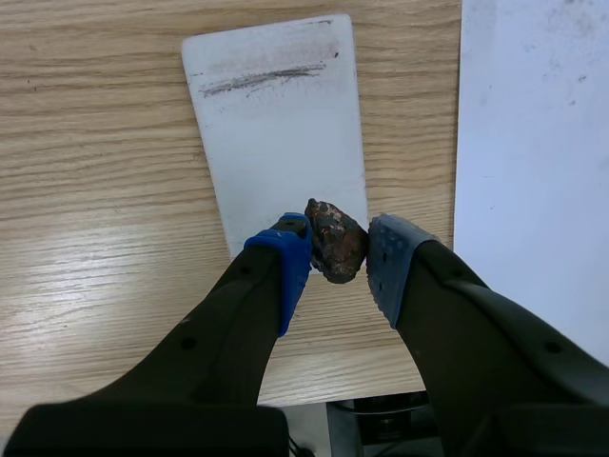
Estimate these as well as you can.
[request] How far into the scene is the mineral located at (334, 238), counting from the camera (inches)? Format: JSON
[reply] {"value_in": 5.1}
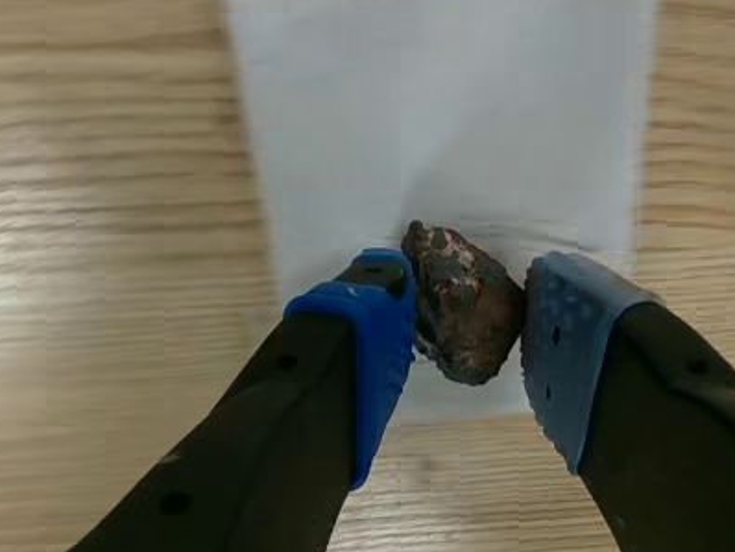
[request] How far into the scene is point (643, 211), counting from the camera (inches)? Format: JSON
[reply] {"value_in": 5.1}
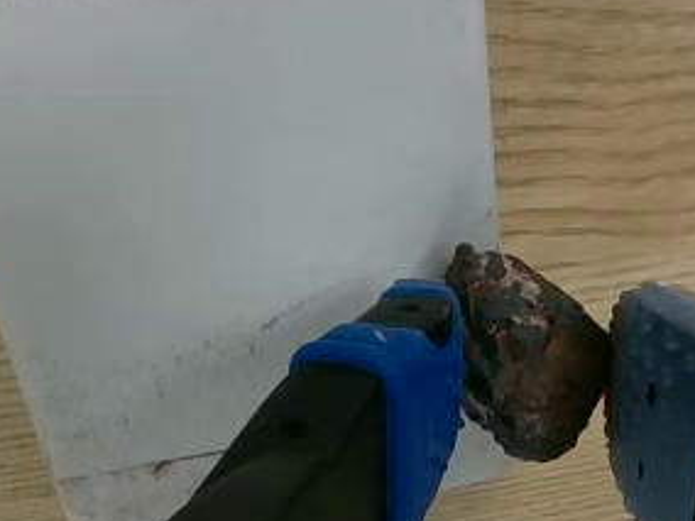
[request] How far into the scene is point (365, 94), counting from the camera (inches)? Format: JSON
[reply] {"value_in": 4.3}
